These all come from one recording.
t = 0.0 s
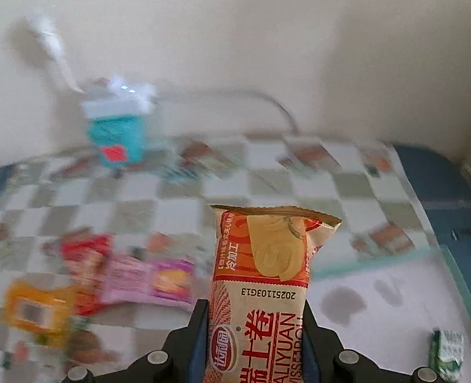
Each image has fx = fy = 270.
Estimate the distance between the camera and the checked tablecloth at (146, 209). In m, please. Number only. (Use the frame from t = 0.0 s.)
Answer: 0.36
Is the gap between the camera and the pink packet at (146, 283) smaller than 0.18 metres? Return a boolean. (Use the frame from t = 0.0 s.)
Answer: False
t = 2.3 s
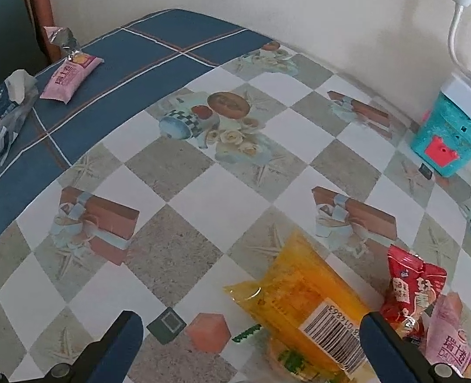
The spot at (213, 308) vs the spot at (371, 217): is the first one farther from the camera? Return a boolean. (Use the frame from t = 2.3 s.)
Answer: False
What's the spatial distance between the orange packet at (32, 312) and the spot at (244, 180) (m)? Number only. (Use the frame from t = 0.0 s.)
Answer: 0.33
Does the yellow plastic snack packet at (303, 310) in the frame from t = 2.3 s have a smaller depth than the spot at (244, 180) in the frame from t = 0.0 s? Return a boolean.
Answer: True
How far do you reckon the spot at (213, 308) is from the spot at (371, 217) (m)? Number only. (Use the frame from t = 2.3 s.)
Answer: 0.17
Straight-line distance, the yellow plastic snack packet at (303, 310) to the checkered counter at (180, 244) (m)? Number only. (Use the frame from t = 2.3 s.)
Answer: 0.11
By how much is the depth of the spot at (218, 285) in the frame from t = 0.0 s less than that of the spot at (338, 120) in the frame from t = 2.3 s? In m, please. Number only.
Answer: 0.20
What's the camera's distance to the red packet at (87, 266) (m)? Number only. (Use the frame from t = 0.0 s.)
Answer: 0.25
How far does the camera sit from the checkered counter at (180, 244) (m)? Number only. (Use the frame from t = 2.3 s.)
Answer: 0.20
